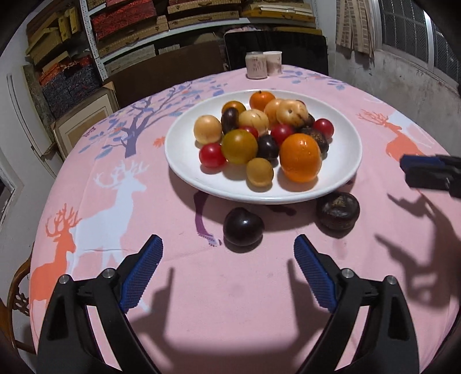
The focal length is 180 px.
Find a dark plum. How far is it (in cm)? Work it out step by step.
Location: (243, 226)
Endpoints: (225, 219), (261, 238)
Size in pixels = √((261 − 225)² + (238 − 219)²) = 41 px
Physical size ≈ 3.3 cm
Depth = focal length × physical size ÷ size in pixels = 180 × 3.3 ÷ 41 = 14.5 cm
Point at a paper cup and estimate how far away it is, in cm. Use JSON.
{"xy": [273, 62], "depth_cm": 45.2}
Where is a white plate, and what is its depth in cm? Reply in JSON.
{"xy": [184, 155], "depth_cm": 21.3}
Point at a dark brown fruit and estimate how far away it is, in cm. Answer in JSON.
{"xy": [338, 211], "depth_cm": 12.8}
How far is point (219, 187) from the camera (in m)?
0.17
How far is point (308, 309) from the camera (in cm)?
10.0
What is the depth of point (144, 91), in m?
1.04
